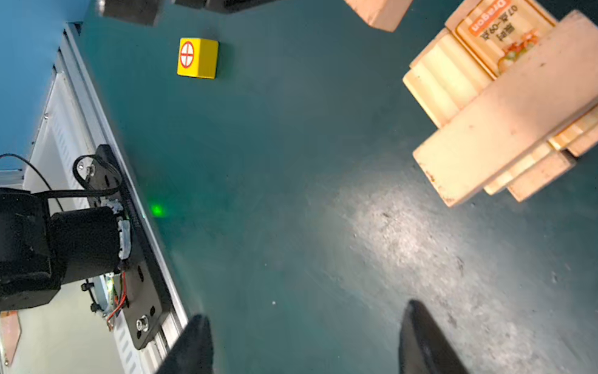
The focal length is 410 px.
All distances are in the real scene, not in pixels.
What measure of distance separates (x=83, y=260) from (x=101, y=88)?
20.4 centimetres

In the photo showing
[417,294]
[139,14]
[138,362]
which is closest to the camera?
[139,14]

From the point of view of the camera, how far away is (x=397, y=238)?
0.229 meters

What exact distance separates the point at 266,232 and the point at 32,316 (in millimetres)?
551

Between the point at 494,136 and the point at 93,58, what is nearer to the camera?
the point at 494,136

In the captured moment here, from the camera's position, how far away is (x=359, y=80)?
0.234 m

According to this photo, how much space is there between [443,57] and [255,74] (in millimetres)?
157

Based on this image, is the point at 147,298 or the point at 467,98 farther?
the point at 147,298

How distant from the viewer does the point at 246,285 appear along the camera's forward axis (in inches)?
12.53

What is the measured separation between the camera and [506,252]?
0.194 m

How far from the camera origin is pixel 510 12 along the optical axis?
0.500ft

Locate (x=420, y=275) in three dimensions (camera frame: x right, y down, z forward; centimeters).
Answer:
(6.2, 4.0, 22.3)

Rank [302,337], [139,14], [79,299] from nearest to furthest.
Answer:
[139,14], [302,337], [79,299]

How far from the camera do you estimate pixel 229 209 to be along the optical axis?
1.069 ft

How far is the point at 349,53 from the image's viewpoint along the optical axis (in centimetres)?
23.6

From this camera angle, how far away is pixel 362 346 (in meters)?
0.252

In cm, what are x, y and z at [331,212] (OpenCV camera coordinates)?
(2.0, 1.2, 25.8)

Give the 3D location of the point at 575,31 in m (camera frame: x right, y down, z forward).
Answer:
(0.089, -0.047, 0.128)

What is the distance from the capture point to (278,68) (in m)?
0.277

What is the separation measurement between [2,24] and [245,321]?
491mm

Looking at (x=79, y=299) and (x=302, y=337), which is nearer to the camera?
(x=302, y=337)

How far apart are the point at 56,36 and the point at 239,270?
459mm
